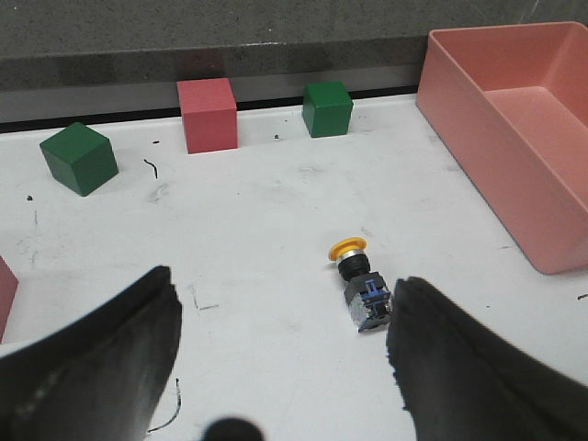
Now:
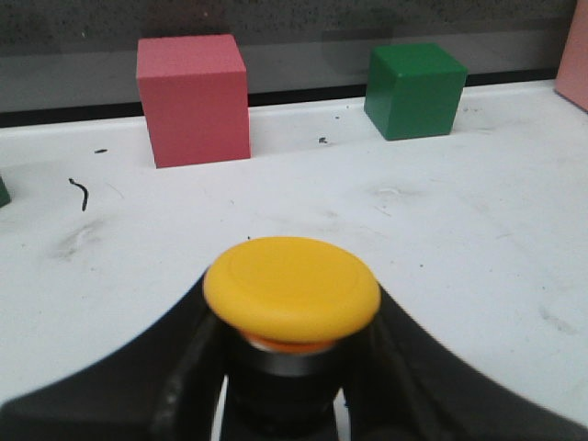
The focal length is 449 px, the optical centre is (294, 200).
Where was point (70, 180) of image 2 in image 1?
[144, 160]
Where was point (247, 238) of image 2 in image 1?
[238, 194]
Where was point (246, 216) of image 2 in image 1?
[236, 182]
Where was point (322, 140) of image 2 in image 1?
[276, 136]
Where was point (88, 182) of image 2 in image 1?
[154, 161]
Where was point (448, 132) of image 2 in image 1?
[346, 133]
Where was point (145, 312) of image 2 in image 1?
[196, 226]
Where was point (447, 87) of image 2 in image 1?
[342, 112]
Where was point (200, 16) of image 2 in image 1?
[209, 67]
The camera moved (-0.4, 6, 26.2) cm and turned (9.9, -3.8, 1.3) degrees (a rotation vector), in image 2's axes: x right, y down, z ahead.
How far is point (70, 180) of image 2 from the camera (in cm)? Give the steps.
Same point in image 1: (144, 160)
Lens distortion: small
Corrected for the turn = (144, 160) rotated by (-9.9, 3.8, -1.3) degrees = (176, 241)
Parallax in x = 176 - 70 = 106 px
Pixels from centre = 176 - 294 = -118 px
Depth = (focal length * move right - pixels from centre * move ahead) / parallax = (449 * (-0.4) - (-118) * 26.2) / 106 = (-179.6 - (-3091.6)) / 106 = 2912 / 106 = 27.5 cm
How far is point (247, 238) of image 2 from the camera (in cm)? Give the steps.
Same point in image 1: (238, 194)
Lens distortion: small
Corrected for the turn = (238, 194) rotated by (-9.9, 3.8, -1.3) degrees = (268, 273)
Parallax in y = 273 - 238 = 35 px
Pixels from centre = 273 - 200 = 73 px
Depth = (focal length * move down - pixels from centre * move ahead) / parallax = (449 * 6 - 73 * 26.2) / 35 = (2694 - 1912.6) / 35 = 781.4 / 35 = 22.3 cm
